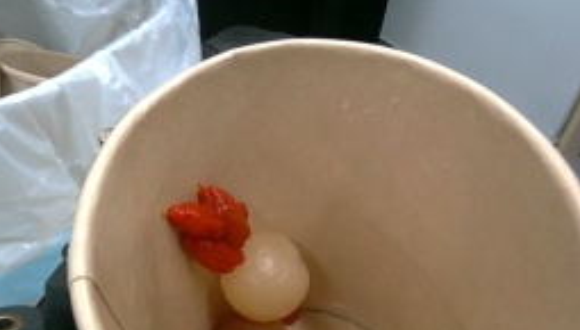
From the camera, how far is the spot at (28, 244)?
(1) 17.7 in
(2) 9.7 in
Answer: 2
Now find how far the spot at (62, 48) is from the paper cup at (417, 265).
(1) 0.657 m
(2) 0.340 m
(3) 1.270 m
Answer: 2
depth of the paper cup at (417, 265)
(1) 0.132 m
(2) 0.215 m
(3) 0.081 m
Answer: 1
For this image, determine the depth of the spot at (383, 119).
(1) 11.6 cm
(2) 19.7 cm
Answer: 1
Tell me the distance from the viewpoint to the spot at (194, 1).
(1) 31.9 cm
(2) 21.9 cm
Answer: 1
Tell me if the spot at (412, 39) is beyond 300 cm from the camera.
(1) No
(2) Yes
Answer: 1
